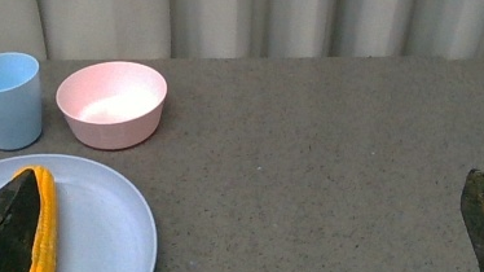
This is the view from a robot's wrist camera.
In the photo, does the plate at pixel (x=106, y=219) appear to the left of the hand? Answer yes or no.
Yes

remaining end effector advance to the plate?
24.1 cm in the pointing direction.

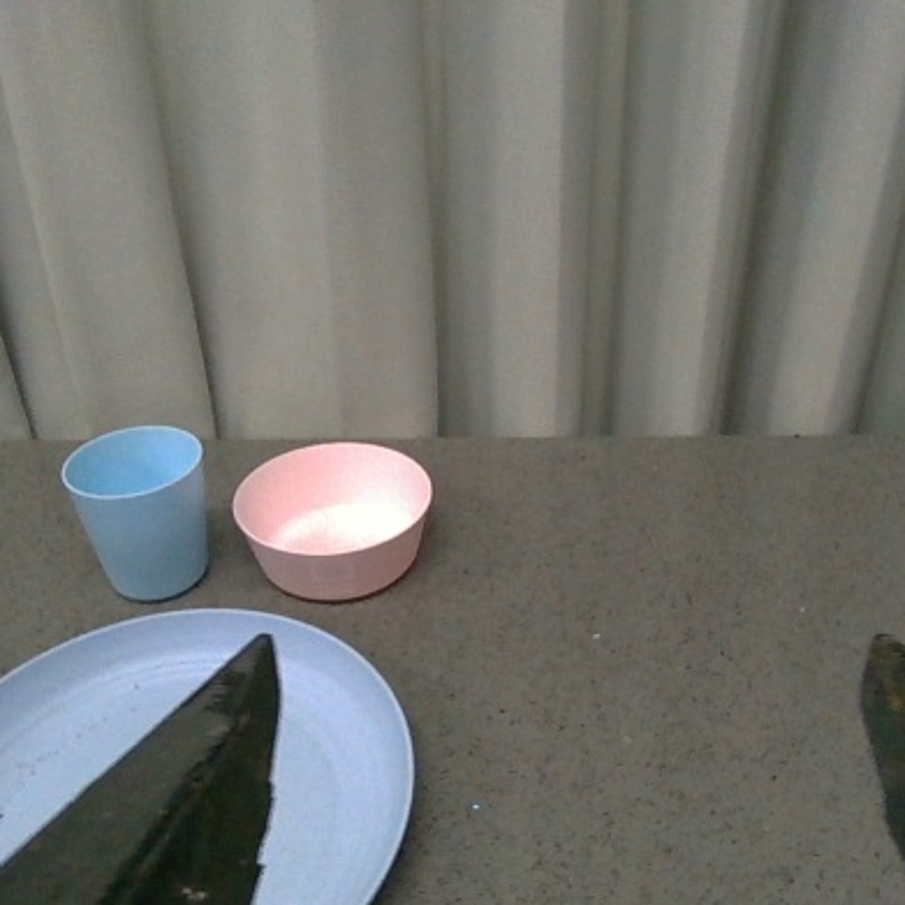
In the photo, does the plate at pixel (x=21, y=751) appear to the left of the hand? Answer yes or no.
Yes

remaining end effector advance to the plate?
22.5 cm in the pointing direction.

